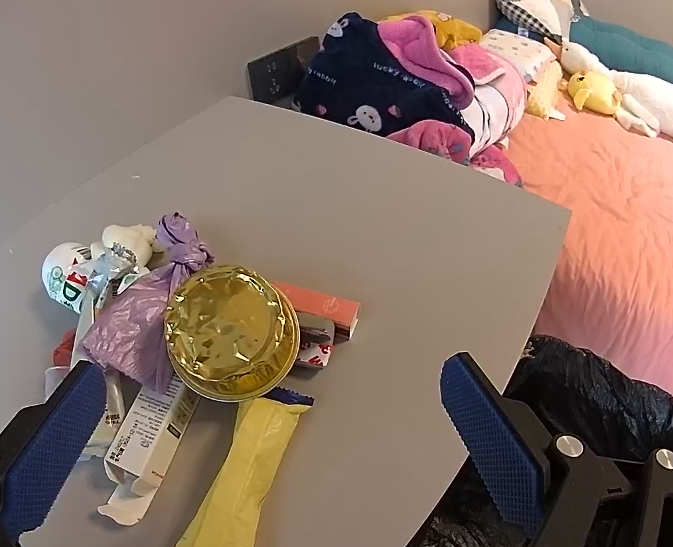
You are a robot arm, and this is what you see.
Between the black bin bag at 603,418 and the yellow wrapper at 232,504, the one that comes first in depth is the yellow wrapper.
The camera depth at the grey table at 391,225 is 14.0 in.
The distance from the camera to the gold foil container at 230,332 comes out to 8.3 in.
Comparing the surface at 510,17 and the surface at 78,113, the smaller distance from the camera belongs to the surface at 78,113.
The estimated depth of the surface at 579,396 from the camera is 14.4 in.
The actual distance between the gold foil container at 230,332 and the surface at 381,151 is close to 11.7 in.
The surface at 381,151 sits 17.2 in from the camera.
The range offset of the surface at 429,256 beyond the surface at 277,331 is 4.5 in.
